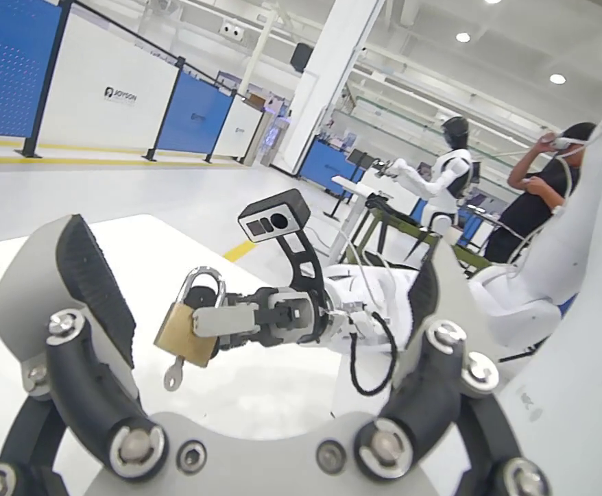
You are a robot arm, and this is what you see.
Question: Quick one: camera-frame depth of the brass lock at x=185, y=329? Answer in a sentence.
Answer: The estimated depth of the brass lock at x=185, y=329 from the camera is 9.2 in.

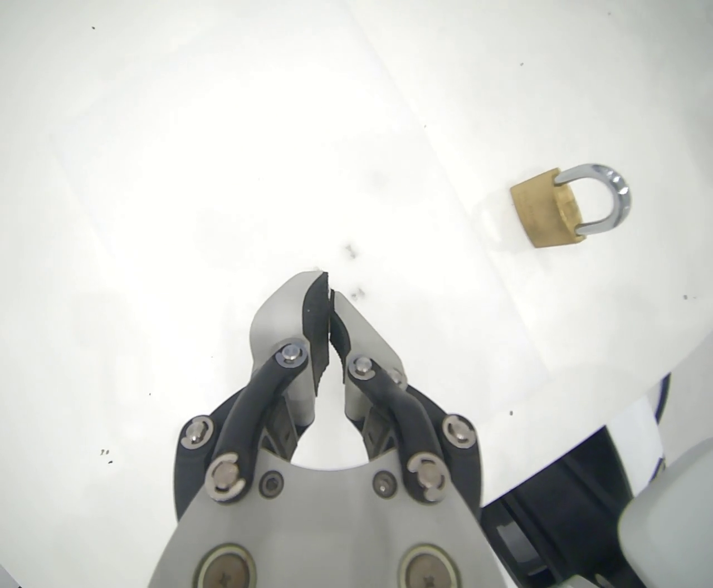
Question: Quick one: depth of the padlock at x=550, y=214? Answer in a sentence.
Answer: The estimated depth of the padlock at x=550, y=214 from the camera is 6.0 in.

